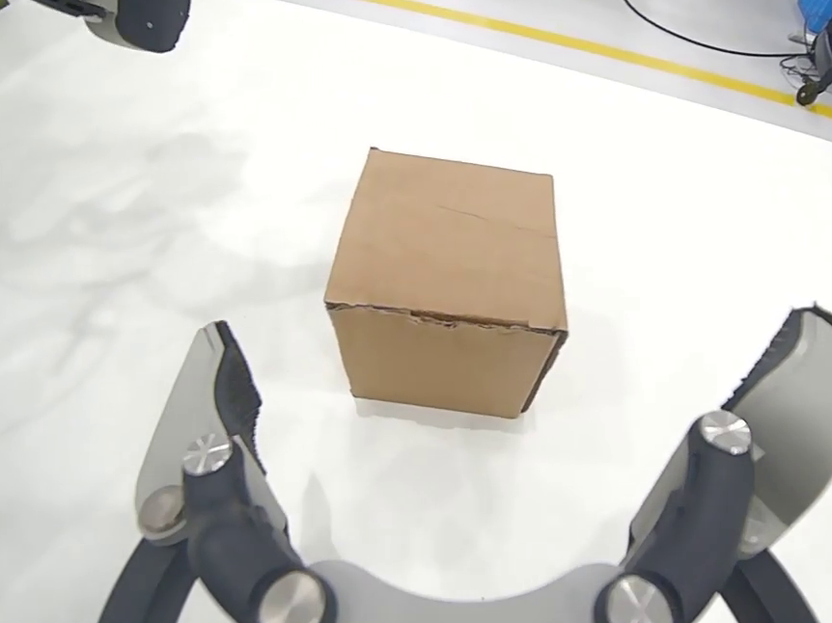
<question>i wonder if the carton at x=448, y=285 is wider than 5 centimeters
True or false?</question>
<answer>true</answer>
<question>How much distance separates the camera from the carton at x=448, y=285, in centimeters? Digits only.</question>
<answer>16.4</answer>
